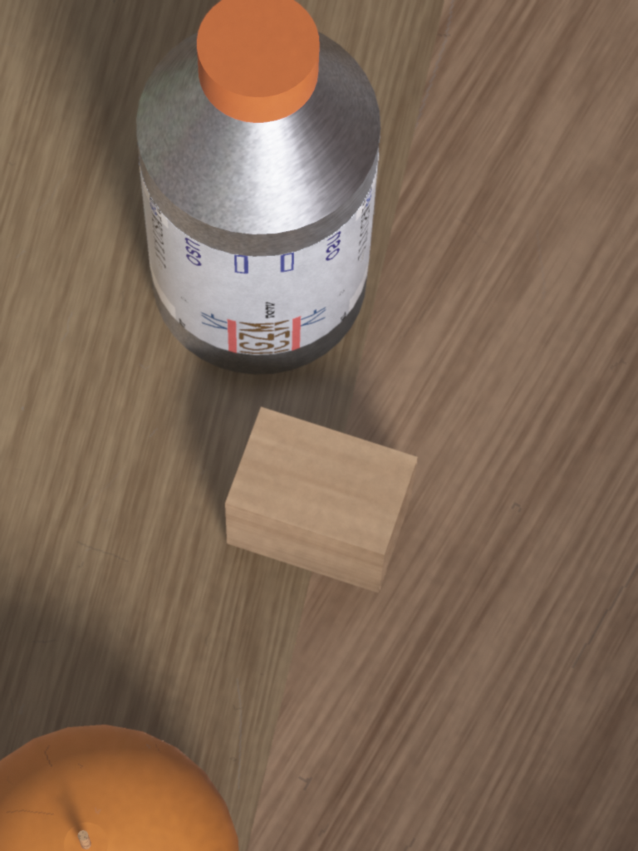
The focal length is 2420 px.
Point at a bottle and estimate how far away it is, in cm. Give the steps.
Position in the image: (258, 187)
Edge pixels: (142, 187), (375, 187)
Span in pixels = 375 - 142 = 233 px
Actual span: about 6.1 cm
Distance from the camera = focal length * actual span / span in pixels = 2420 * 6.1 / 233 = 63.4 cm
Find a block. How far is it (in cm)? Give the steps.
Position in the image: (319, 499)
Edge pixels: (237, 472), (401, 526)
Span in pixels = sqrt((401 - 237)^2 + (526 - 472)^2) = 173 px
Actual span: about 4.8 cm
Distance from the camera = focal length * actual span / span in pixels = 2420 * 4.8 / 173 = 67.1 cm
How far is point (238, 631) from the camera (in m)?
0.68
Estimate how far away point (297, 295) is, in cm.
65.9
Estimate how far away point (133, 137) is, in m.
0.73
